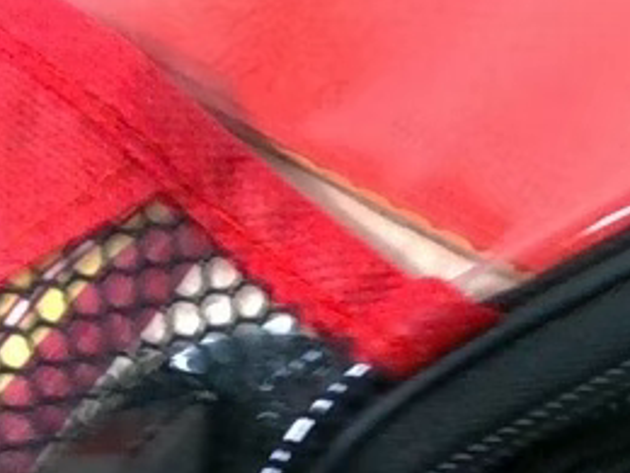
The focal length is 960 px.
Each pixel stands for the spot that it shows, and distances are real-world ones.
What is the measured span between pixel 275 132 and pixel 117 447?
4.4cm

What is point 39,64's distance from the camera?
0.119 m

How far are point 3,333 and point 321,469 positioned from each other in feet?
0.128

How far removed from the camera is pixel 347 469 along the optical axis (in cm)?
8.9

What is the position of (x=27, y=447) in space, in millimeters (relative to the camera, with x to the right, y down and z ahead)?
(-30, 22, 100)

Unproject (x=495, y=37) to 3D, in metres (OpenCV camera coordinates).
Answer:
(0.021, -0.023, 0.112)

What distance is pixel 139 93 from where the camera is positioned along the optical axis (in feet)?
0.377

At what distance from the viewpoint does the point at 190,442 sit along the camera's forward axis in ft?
0.291

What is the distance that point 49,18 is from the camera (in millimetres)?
122

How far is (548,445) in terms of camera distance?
0.090 meters

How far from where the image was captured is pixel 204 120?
0.113m

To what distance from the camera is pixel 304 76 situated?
0.114 meters

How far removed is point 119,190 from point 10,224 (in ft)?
0.042

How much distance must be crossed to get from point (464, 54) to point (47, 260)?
52mm

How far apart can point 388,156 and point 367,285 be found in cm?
1.8

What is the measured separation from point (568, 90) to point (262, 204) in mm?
36

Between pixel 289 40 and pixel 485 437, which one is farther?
pixel 289 40

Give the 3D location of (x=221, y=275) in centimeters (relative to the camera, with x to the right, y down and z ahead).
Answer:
(-1.0, 0.4, 10.4)

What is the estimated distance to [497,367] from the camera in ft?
0.295
